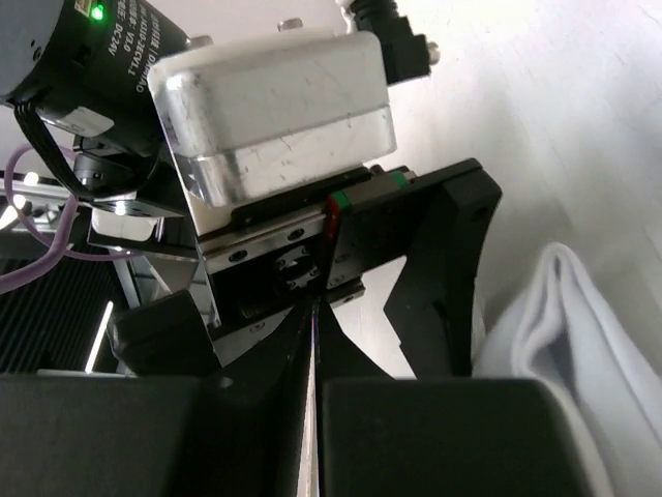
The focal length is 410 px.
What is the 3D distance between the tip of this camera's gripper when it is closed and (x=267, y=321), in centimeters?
2.6

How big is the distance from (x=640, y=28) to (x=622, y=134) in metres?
0.034

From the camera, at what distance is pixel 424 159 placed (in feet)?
0.967

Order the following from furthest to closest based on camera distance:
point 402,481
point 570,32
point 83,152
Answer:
point 83,152
point 570,32
point 402,481

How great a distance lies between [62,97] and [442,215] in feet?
0.438

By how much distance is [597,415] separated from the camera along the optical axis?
121 millimetres

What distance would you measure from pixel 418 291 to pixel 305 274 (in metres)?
0.049

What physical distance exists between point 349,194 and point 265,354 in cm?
6.5

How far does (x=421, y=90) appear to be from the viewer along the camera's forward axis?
322 millimetres

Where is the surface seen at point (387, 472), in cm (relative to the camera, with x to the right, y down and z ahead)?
(0.4, 1.6, 2.9)

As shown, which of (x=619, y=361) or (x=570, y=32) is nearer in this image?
(x=619, y=361)

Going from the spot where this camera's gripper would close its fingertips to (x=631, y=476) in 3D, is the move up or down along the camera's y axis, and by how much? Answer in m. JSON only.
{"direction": "down", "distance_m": 0.045}

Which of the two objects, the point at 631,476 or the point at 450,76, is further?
the point at 450,76

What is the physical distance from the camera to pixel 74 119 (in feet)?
0.466

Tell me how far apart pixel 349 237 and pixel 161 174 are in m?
0.127

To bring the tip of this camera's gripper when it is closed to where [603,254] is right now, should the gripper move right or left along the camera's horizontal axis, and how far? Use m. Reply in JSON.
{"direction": "right", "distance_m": 0.095}

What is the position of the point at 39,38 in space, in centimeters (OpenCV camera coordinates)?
(-8.8, -6.5, 12.1)

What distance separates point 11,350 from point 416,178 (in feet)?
13.886

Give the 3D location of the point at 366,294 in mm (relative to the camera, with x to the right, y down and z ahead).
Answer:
(35, 39, 400)

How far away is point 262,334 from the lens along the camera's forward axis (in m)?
0.166

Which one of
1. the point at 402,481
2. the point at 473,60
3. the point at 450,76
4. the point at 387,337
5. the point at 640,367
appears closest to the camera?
the point at 402,481

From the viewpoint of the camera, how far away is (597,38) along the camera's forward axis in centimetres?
14.6

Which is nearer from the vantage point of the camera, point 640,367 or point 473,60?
point 640,367

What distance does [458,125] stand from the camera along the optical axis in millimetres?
246

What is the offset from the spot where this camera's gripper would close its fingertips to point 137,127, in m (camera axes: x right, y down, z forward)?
(-0.067, -0.065, 0.003)

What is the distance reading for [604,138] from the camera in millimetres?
137

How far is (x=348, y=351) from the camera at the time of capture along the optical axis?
0.296ft
